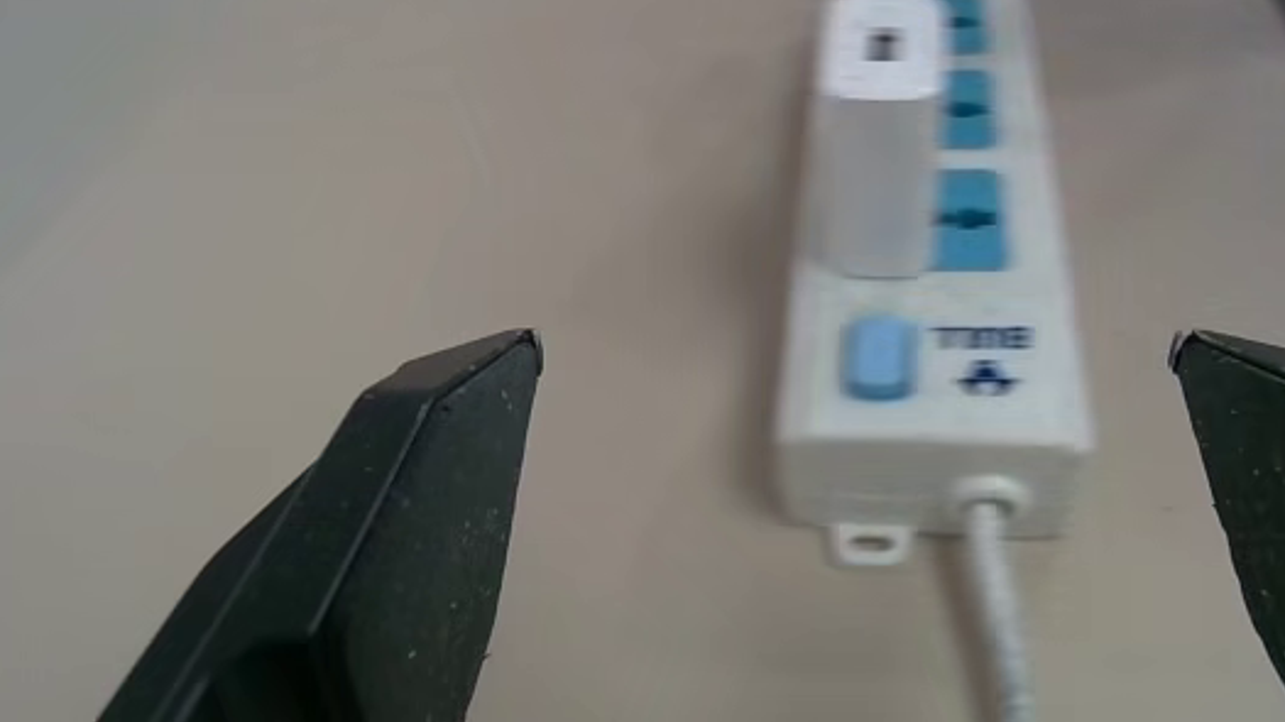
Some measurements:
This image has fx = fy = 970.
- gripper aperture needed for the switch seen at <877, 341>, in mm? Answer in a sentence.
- The real-world width of the switch seen at <877, 341> is close to 13 millimetres.
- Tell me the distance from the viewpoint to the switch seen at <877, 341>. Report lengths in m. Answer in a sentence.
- From the lens, the switch seen at <877, 341> is about 0.184 metres away.
